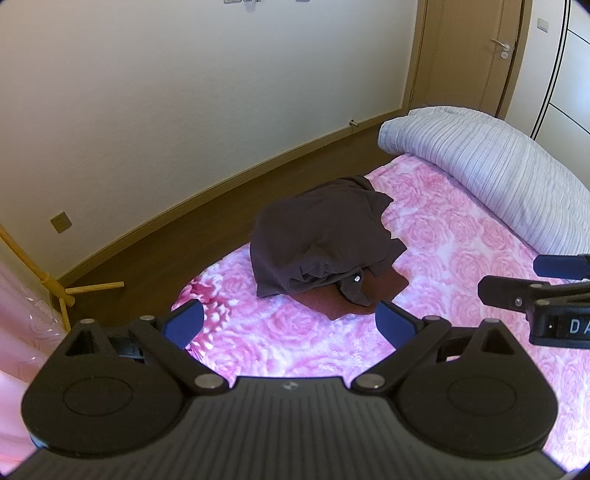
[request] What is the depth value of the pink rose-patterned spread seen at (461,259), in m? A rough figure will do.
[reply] 0.52
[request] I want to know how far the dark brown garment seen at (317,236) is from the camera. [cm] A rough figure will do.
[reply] 48
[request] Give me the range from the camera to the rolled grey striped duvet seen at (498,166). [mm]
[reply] 535
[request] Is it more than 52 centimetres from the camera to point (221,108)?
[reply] yes
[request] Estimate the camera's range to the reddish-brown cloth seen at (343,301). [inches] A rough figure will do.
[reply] 18
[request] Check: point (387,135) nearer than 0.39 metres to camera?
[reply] no
